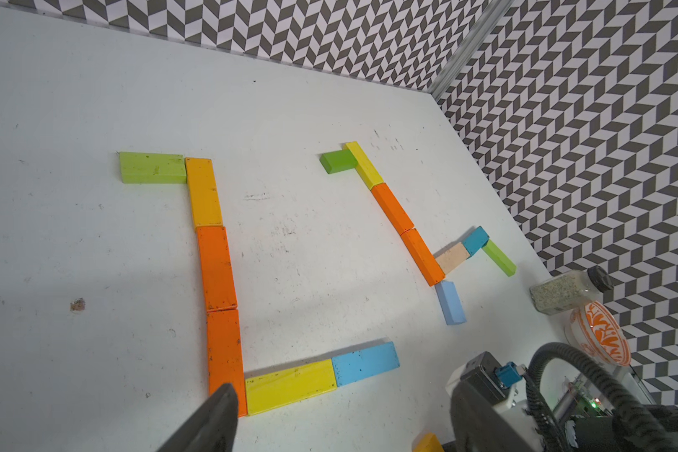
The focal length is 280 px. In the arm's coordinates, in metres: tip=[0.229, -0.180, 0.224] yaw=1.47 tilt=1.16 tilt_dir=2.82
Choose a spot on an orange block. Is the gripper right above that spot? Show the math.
Orange block: pixel (225, 364)
Spot straight below the gripper: (226, 425)
Gap right in the image ≈ -0.011 m
Gap up in the image ≈ 0.042 m
Image right, in the arm's axes = (cos(yaw), sin(yaw)) = (cos(1.47), sin(1.47)) = (0.101, 0.995)
Image up, in the arm's axes = (-sin(yaw), cos(yaw)) = (-0.995, 0.101)
Move = gap right × image right + gap up × image up = -0.011 × (0.101, 0.995) + 0.042 × (-0.995, 0.101) = (-0.043, -0.007) m
Goal = tip + move = (0.229, -0.180) + (-0.043, -0.007) = (0.186, -0.187) m
Length of the move = √((-0.043)² + (-0.007)²) = 0.044 m
Lined up (within 0.02 m)? 0.044 ≥ 0.02, so no
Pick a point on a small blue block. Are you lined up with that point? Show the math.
Small blue block: pixel (446, 289)
Spot straight below the gripper: (226, 425)
Gap right in the image ≈ 0.292 m
Gap up in the image ≈ 0.171 m
Image right, in the arm's axes = (cos(yaw), sin(yaw)) = (cos(1.47), sin(1.47)) = (0.101, 0.995)
Image up, in the arm's axes = (-sin(yaw), cos(yaw)) = (-0.995, 0.101)
Move = gap right × image right + gap up × image up = 0.292 × (0.101, 0.995) + 0.171 × (-0.995, 0.101) = (-0.141, 0.308) m
Goal = tip + move = (0.229, -0.180) + (-0.141, 0.308) = (0.088, 0.128) m
Length of the move = √((-0.141)² + 0.308²) = 0.339 m
Lined up (within 0.02 m)? 0.339 ≥ 0.02, so no
